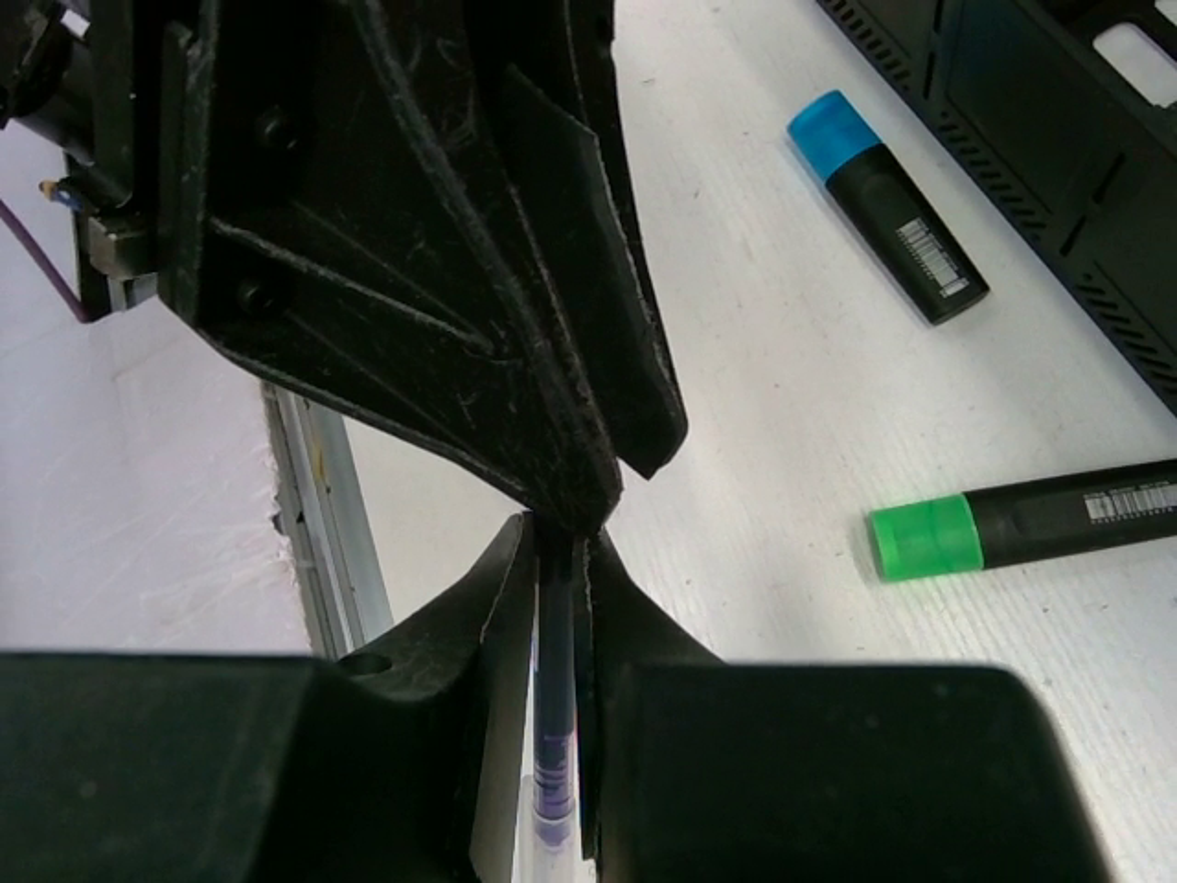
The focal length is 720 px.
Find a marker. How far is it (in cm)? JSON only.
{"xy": [1043, 519], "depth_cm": 23.8}
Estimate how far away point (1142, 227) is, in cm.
20.7
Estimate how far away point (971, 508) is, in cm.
24.6
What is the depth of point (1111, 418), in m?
0.250
